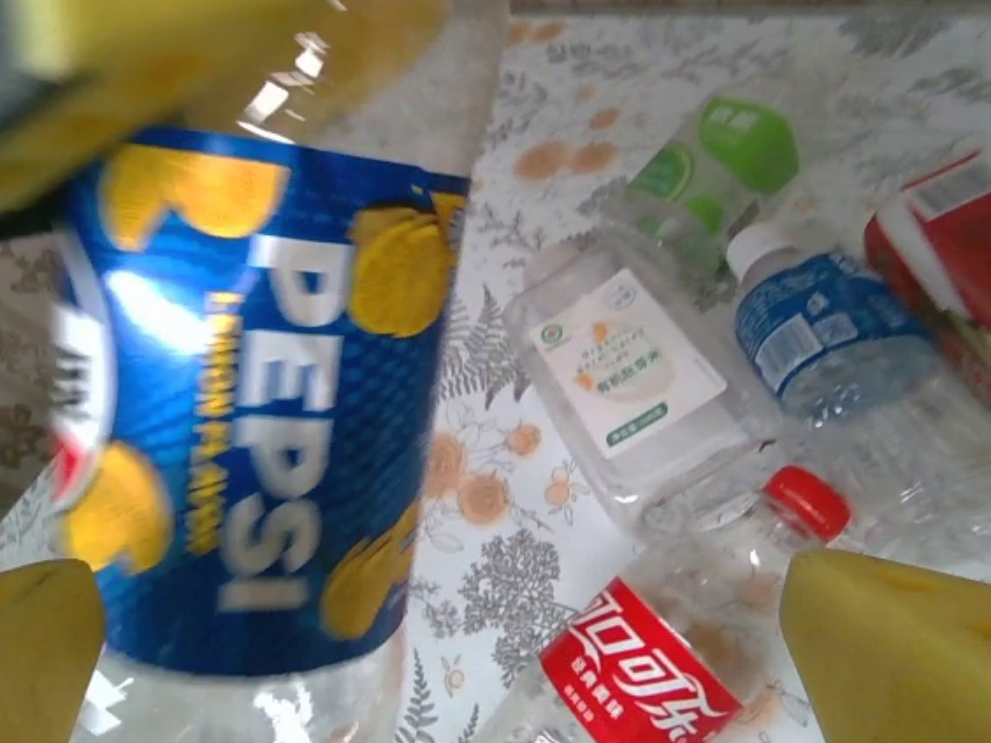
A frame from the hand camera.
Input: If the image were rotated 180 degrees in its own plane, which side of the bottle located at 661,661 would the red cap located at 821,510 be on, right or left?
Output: Left.
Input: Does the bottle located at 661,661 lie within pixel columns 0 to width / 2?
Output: No.
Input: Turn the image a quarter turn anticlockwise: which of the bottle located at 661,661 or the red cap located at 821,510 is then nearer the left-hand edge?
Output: The red cap.
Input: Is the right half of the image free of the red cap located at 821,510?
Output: No.
